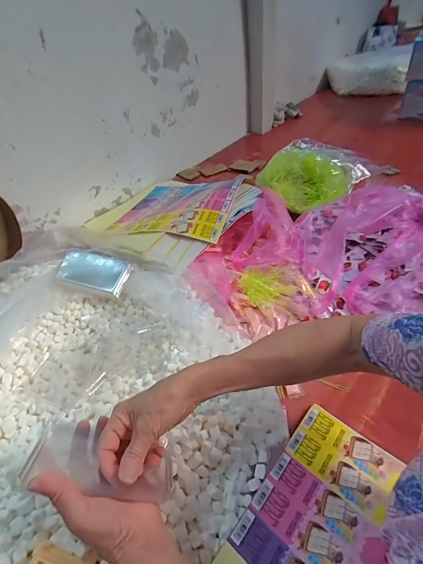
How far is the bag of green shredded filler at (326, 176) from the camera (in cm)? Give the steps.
Opposite edges: (255, 183), (398, 170)
Real span ≈ 34.9 cm
Span in pixels = √((398 - 255)² + (183 - 170)²) = 144 px
Focal length ≈ 300 px
Depth = focal length · real span / span in pixels = 300 · 34.9 / 144 = 72.7 cm
